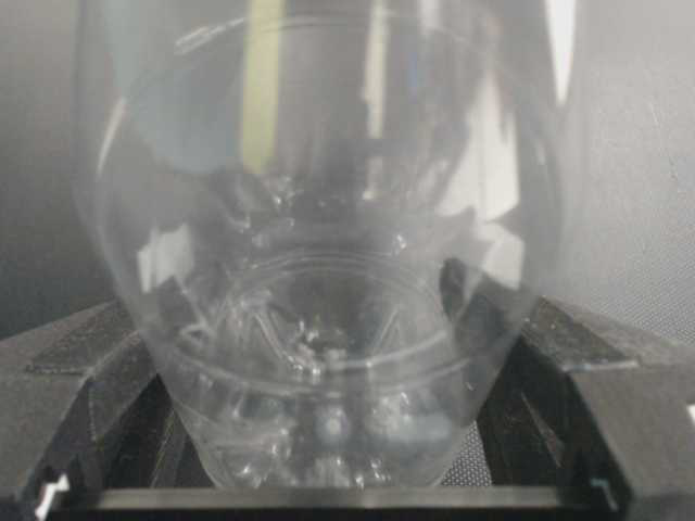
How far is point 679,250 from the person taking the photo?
21.6cm

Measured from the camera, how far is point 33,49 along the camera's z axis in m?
0.241

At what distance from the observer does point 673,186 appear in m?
0.227

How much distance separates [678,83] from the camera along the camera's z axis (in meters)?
0.247

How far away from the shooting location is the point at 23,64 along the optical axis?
9.36 inches

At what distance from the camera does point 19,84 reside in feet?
0.766

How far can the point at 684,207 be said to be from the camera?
22.3cm
